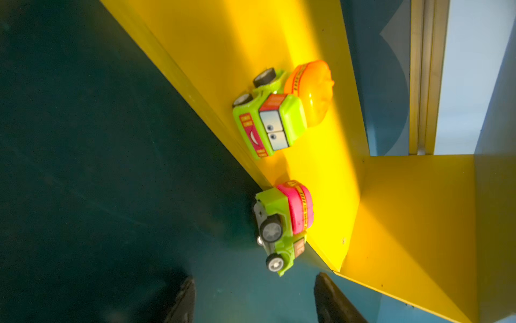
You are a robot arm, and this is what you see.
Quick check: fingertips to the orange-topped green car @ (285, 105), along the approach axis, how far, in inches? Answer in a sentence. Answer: The approach-axis offset between the TCP and the orange-topped green car @ (285, 105) is 0.7 inches.
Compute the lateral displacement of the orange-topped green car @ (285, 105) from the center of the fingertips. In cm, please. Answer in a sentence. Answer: The left/right displacement of the orange-topped green car @ (285, 105) relative to the tool tip is 1.3 centimetres right.
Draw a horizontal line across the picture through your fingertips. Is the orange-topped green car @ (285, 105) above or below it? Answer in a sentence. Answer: In the picture, the orange-topped green car @ (285, 105) is above the fingertips.
